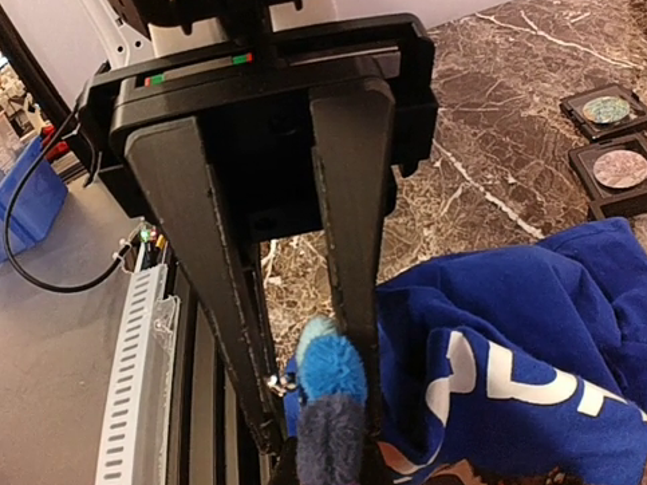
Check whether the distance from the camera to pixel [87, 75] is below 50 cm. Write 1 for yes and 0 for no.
0
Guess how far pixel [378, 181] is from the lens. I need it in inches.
4
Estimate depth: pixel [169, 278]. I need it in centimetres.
43
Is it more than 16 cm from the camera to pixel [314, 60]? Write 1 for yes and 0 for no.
0
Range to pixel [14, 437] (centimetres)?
35
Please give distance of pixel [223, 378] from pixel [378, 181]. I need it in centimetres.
27
